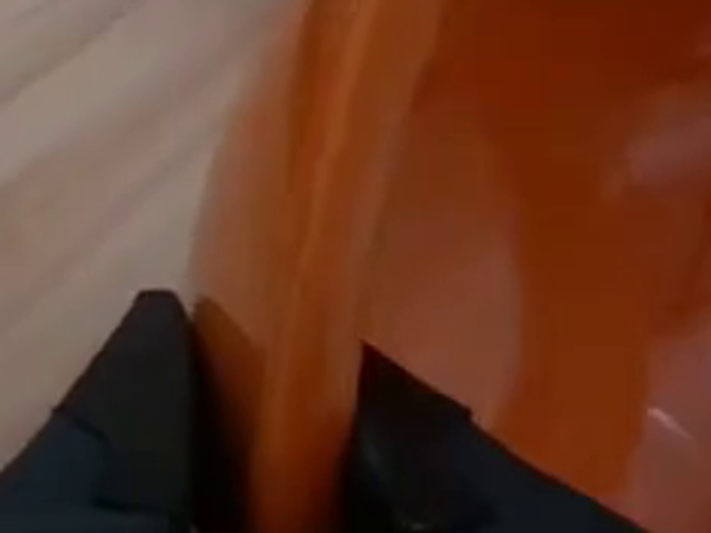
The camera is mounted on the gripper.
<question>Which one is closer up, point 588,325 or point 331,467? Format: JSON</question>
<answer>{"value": "point 331,467"}</answer>
